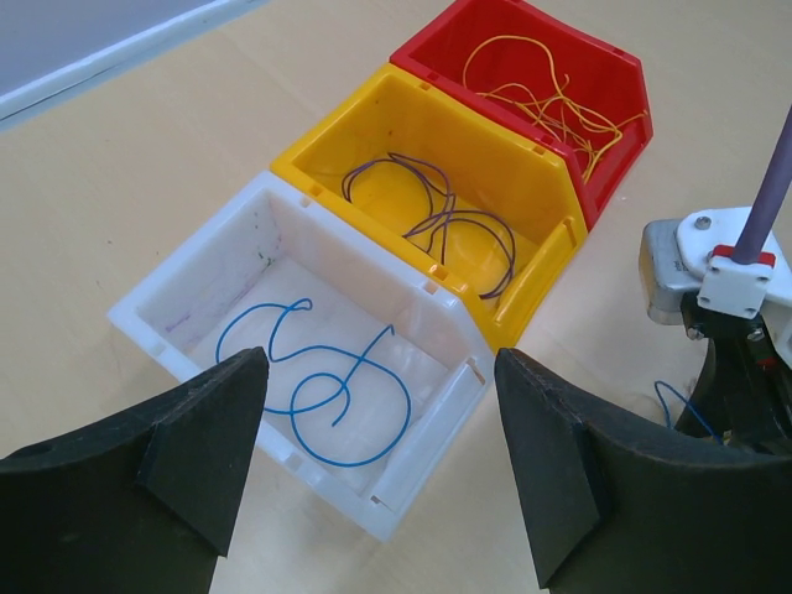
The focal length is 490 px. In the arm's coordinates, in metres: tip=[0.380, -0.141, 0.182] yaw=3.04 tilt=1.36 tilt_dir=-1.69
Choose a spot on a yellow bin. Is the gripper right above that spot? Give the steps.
Yellow bin: pixel (501, 173)
Where the gripper would land: (380, 451)
Error right in the image ≈ 0.081 m
Error up in the image ≈ 0.172 m
Image right, in the arm's axes = (cos(yaw), sin(yaw)) = (cos(3.04), sin(3.04)) = (-0.995, 0.101)
Image up, in the arm's axes = (-sin(yaw), cos(yaw)) = (-0.101, -0.995)
Move = error right × image right + error up × image up = 0.081 × (-0.995, 0.101) + 0.172 × (-0.101, -0.995) = (-0.098, -0.163) m
Target = tip + move = (0.380, -0.141) + (-0.098, -0.163) = (0.282, -0.304) m
Distance to move = √((-0.098)² + (-0.163)²) = 0.190 m
Lined up (within 0.02 m)? 0.190 ≥ 0.02, so no
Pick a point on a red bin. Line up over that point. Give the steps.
Red bin: pixel (600, 77)
Where the gripper would land: (380, 451)
Error right in the image ≈ 0.163 m
Error up in the image ≈ 0.260 m
Image right, in the arm's axes = (cos(yaw), sin(yaw)) = (cos(3.04), sin(3.04)) = (-0.995, 0.101)
Image up, in the arm's axes = (-sin(yaw), cos(yaw)) = (-0.101, -0.995)
Move = error right × image right + error up × image up = 0.163 × (-0.995, 0.101) + 0.260 × (-0.101, -0.995) = (-0.188, -0.242) m
Target = tip + move = (0.380, -0.141) + (-0.188, -0.242) = (0.192, -0.383) m
Distance to move = √((-0.188)² + (-0.242)²) = 0.306 m
Lined up to begin with (within 0.02 m)? 0.306 ≥ 0.02, so no
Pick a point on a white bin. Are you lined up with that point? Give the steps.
White bin: pixel (274, 248)
Where the gripper would land: (380, 451)
Error right in the image ≈ -0.072 m
Error up in the image ≈ 0.128 m
Image right, in the arm's axes = (cos(yaw), sin(yaw)) = (cos(3.04), sin(3.04)) = (-0.995, 0.101)
Image up, in the arm's axes = (-sin(yaw), cos(yaw)) = (-0.101, -0.995)
Move = error right × image right + error up × image up = -0.072 × (-0.995, 0.101) + 0.128 × (-0.101, -0.995) = (0.059, -0.135) m
Target = tip + move = (0.380, -0.141) + (0.059, -0.135) = (0.439, -0.276) m
Distance to move = √(0.059² + (-0.135)²) = 0.147 m
Lined up (within 0.02 m)? 0.147 ≥ 0.02, so no
